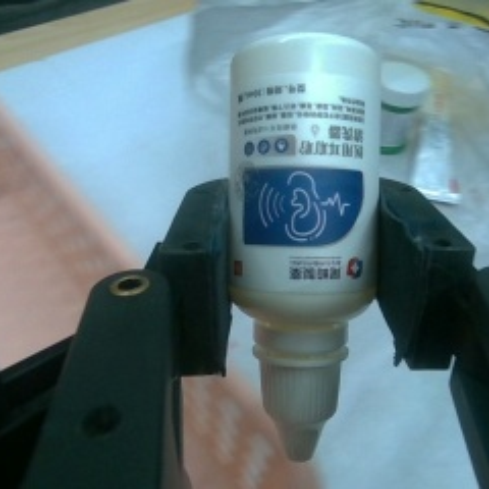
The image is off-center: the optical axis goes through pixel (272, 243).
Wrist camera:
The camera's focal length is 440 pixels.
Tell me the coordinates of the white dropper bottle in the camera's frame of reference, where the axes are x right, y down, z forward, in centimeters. (0.6, -3.4, 8.9)
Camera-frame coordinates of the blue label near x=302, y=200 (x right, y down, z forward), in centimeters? (0.6, -0.9, 9.1)
